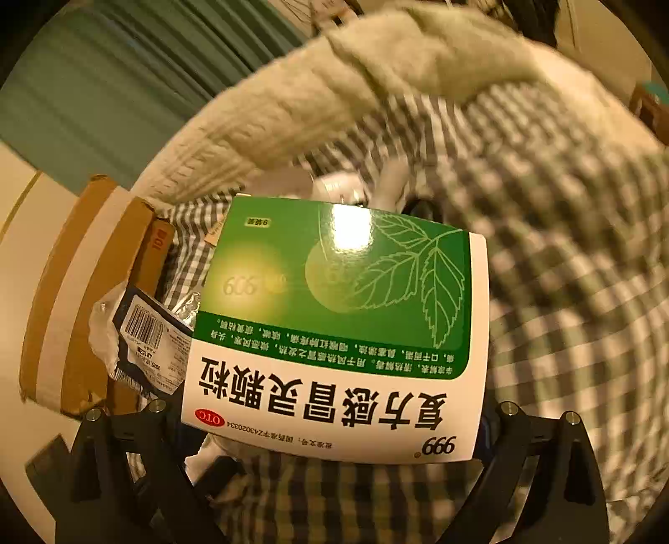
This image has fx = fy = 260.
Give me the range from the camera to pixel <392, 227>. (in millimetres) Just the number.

82

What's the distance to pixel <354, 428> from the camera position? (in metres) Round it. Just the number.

0.06

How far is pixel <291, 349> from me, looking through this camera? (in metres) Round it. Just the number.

0.07

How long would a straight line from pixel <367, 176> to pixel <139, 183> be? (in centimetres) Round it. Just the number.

41

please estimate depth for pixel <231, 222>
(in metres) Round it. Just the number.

0.08

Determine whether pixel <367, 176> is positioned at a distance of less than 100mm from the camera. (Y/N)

N

